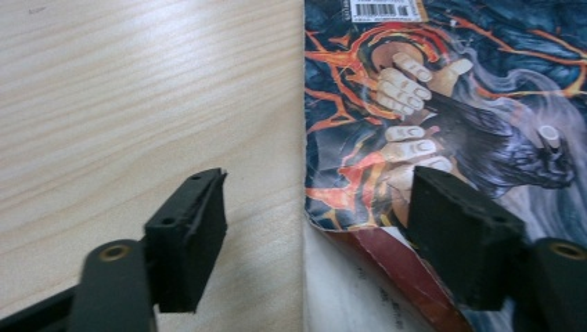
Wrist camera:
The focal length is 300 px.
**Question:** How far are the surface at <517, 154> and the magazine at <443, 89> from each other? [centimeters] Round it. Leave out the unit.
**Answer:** 4

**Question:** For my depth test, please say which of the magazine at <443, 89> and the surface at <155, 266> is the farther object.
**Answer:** magazine at <443, 89>

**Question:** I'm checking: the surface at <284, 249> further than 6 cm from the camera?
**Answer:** Yes

